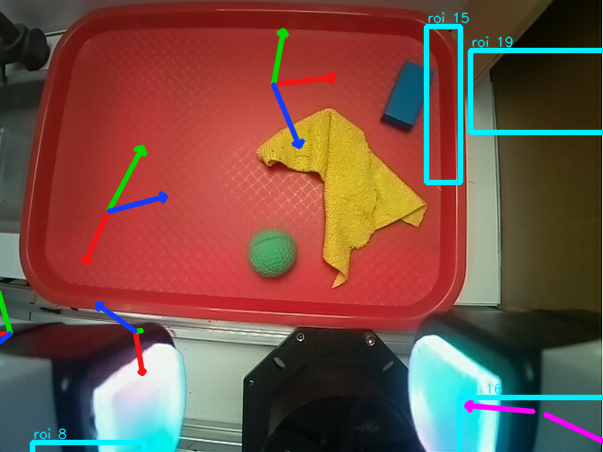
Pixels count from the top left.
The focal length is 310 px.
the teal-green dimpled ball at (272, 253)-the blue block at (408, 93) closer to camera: The teal-green dimpled ball
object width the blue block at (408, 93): 3.1 cm
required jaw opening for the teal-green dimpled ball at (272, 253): 3.9 cm
